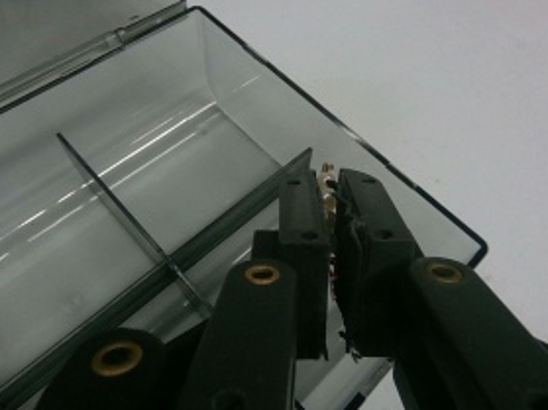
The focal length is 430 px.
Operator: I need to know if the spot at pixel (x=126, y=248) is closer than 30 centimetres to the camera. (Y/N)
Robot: Y.
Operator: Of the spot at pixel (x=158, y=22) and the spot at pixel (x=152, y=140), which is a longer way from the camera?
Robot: The spot at pixel (x=152, y=140).
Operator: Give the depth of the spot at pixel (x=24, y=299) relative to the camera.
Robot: 13.8 centimetres.
